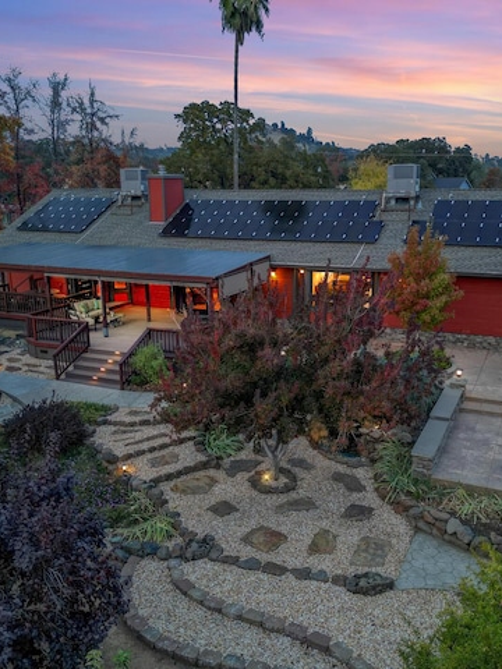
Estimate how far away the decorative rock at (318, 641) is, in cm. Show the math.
Edge pixels: (306, 636), (329, 645)
Physical size ≈ 30.7 cm
Size in the image = √((329 - 306)² + (645 - 636)²) = 25 px
Focal length ≈ 560 px
Depth = focal length × physical size / size in the image = 560 × 30.7 / 25 = 687.7 cm
